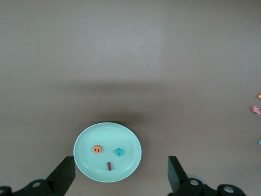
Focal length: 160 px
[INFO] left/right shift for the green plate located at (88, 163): 12.5 cm left
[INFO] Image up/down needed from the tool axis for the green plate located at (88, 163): down
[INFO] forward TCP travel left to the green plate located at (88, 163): 30.4 cm
